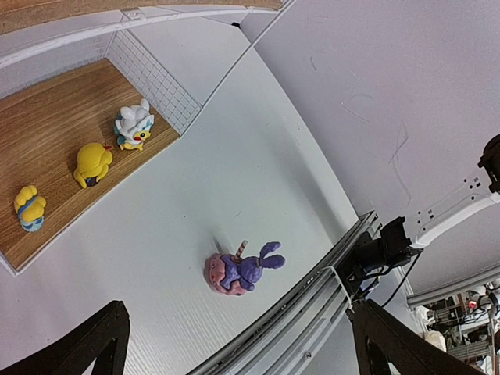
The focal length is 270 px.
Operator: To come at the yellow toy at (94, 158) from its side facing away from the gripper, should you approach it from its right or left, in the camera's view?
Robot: Left
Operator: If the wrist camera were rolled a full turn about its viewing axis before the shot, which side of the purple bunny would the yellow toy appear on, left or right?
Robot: Left
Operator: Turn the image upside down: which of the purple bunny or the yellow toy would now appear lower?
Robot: The yellow toy
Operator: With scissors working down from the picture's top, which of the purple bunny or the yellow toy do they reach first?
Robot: The yellow toy
